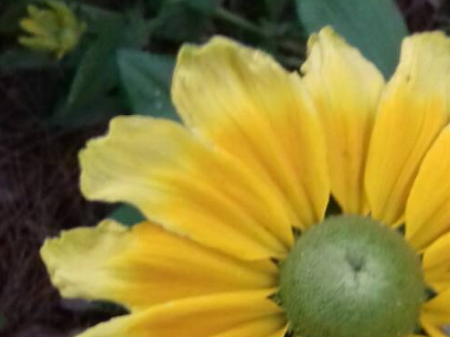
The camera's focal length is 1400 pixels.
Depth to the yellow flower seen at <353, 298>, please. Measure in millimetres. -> 220 millimetres.
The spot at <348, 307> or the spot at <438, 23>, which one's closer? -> The spot at <348, 307>.
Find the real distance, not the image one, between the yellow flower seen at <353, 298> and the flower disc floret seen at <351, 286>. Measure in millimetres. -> 2 millimetres.
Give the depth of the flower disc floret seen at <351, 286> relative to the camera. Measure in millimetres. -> 220 millimetres.
